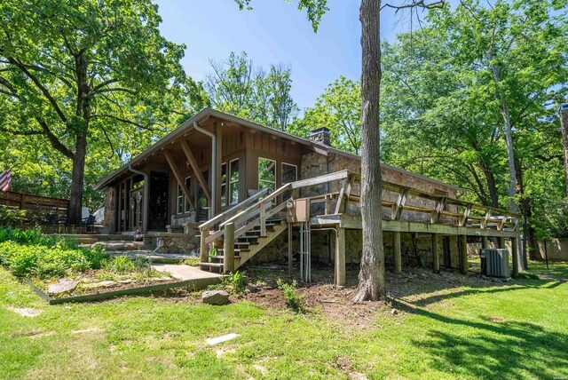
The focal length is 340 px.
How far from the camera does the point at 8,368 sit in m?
2.87

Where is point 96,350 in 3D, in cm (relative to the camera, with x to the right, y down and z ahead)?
(-182, 155, 331)

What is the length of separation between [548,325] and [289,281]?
174 inches

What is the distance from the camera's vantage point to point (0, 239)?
8336mm

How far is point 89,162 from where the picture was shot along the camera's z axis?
87.5 feet

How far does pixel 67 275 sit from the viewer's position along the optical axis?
5867mm

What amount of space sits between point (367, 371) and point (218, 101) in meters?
25.2

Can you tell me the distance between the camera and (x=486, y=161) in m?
16.6

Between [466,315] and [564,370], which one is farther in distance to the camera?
[466,315]

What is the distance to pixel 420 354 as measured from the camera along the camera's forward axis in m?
3.76

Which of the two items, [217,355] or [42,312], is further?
[42,312]

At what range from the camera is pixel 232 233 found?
21.8 feet

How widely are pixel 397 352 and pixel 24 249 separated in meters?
7.01

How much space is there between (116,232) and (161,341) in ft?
52.7

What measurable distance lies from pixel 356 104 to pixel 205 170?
17281 millimetres

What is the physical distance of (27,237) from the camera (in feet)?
28.1

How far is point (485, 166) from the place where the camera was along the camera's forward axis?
19594 millimetres

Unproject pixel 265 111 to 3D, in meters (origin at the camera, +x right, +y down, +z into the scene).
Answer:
(-1.40, -6.04, 26.34)

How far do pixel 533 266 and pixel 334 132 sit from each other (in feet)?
49.6

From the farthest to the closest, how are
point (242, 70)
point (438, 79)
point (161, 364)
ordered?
1. point (242, 70)
2. point (438, 79)
3. point (161, 364)

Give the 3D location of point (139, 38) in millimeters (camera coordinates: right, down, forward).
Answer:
(-6436, -6753, 15281)

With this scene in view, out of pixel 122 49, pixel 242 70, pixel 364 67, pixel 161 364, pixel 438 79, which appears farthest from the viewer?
pixel 242 70

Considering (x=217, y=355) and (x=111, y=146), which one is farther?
(x=111, y=146)
